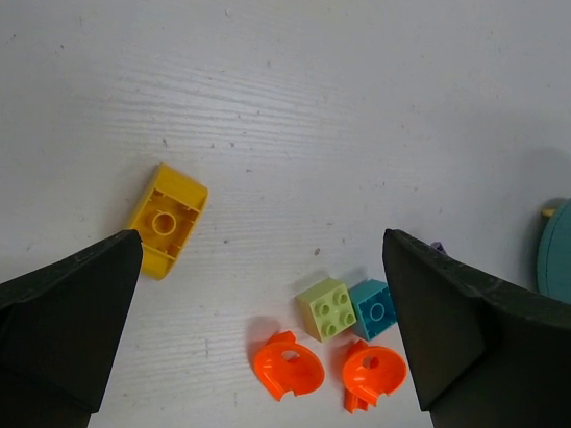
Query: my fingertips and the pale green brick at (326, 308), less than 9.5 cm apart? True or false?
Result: false
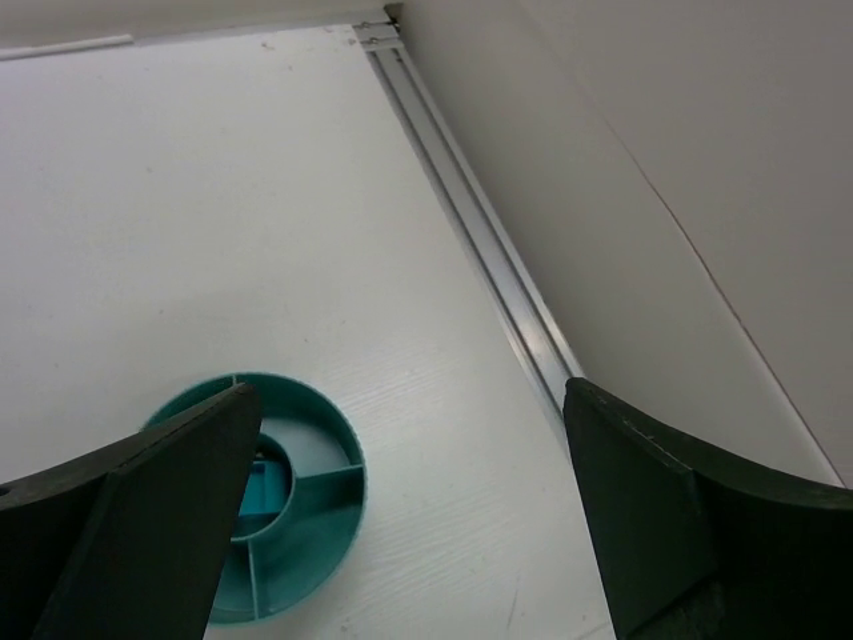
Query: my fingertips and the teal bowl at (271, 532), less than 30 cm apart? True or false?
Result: true
